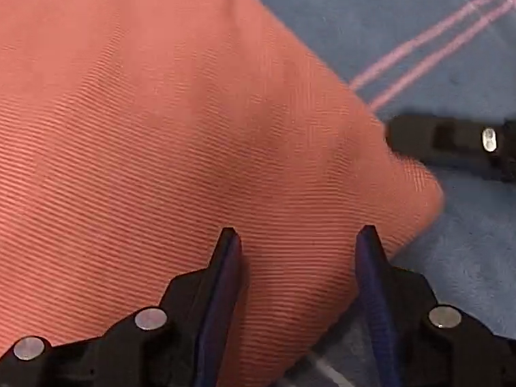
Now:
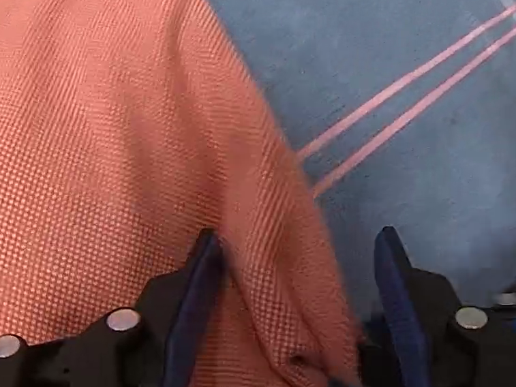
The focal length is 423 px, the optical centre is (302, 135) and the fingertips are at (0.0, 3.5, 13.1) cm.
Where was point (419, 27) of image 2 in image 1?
[420, 5]
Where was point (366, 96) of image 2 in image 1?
[375, 59]
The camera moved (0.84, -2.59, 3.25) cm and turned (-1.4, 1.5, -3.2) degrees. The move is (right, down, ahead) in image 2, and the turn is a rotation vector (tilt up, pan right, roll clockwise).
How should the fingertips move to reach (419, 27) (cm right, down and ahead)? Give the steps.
Same point in image 1: (420, 5)
Lens distortion: too large to triangulate
Estimated depth ~ 22.3 cm
Right of the camera ~ 6.5 cm
Down from the camera ~ -6.0 cm
Offset = (right, down, depth) - fingertips = (6.5, -6.0, 22.3) - (0.0, 3.5, 13.1) = (6.5, -9.5, 9.2) cm
Between the fingers? no
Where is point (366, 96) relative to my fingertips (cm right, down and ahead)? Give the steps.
Same point in image 1: (375, 59)
Lens distortion: small
Corrected for the turn = (375, 59) rotated by (1.4, -1.5, 3.2) degrees = (368, 53)
Disparity in y = 53 - 96 = -43 px
Pixels from centre = 53 - 135 = -82 px
Depth = (focal length * move down - pixels from centre * move ahead) / disparity = (423 * (-2.59) - (-82) * 3.25) / (-43) = (-1095.57 - (-266.5)) / (-43) = -829.07 / (-43) = 19.3 cm
Right of the camera = (x - centre x) * depth / focal length = (366 - 302) * 19.3 / 423 = 2.9 cm
Down from the camera = (y - centre y) * depth / focal length = (96 - 135) * 19.3 / 423 = -1.8 cm
Offset = (right, down, depth) - fingertips = (2.9, -1.8, 19.3) - (0.0, 3.5, 13.1) = (2.9, -5.3, 6.2) cm
Between the fingers? no
